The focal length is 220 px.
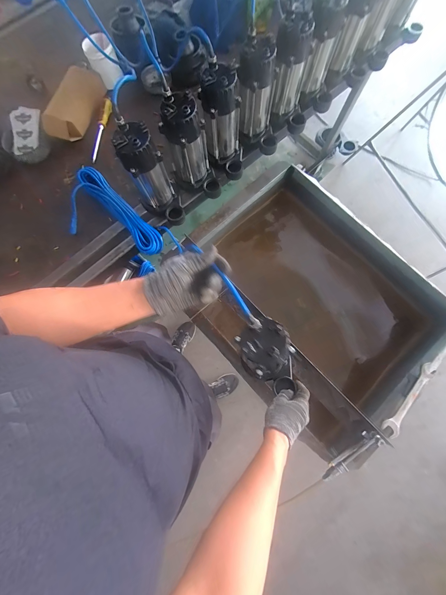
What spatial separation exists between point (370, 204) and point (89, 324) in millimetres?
1909

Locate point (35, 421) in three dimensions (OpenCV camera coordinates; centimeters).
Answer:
(-15.0, 9.9, 17.8)

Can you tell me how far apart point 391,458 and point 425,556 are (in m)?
0.404

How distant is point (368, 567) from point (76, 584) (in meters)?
1.792

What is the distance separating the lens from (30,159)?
2.355 ft

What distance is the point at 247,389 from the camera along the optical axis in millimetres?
1334

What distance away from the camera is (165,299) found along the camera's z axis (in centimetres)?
36.2

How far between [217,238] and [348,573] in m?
1.825

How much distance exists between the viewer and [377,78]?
152.3 centimetres

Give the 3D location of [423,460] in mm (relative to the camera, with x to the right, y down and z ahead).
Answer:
(1109, 902, 1239)

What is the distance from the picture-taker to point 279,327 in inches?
15.56

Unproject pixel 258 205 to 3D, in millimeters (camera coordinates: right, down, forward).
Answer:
(125, -320, 782)

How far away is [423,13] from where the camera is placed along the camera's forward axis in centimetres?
126.4

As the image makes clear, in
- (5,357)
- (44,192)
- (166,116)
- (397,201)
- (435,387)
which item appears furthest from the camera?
(397,201)

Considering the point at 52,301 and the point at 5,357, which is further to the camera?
the point at 52,301

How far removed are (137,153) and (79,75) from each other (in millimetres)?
566

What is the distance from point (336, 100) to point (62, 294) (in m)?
1.853

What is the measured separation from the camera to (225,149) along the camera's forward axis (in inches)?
26.73

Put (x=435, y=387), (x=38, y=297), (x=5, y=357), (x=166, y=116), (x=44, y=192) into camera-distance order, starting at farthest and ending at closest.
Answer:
(x=435, y=387), (x=44, y=192), (x=166, y=116), (x=38, y=297), (x=5, y=357)

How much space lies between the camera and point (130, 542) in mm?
173

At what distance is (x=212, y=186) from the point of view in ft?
2.270

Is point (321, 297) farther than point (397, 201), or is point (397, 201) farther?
point (397, 201)
